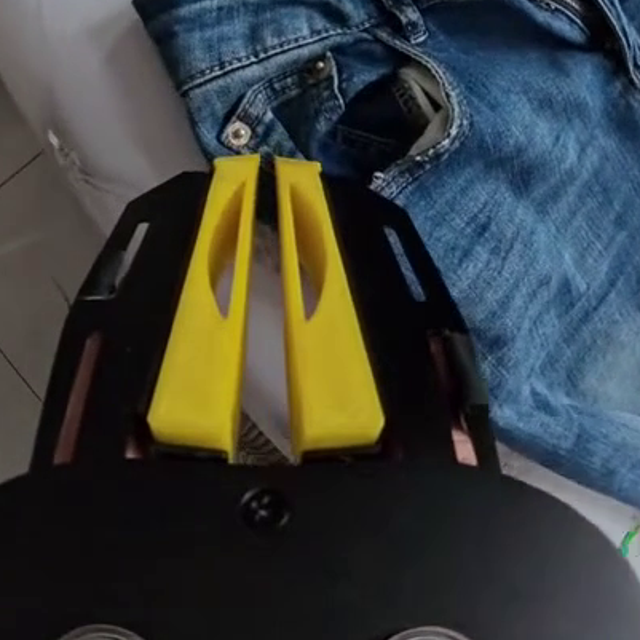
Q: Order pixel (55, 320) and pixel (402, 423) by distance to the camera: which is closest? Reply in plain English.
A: Going with pixel (402, 423).
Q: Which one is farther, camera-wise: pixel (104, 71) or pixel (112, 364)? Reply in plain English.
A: Pixel (104, 71), by depth.
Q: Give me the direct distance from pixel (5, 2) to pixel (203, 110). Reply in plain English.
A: Estimated: 11.5 centimetres.
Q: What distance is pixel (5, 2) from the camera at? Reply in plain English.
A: 13.4 centimetres or so.
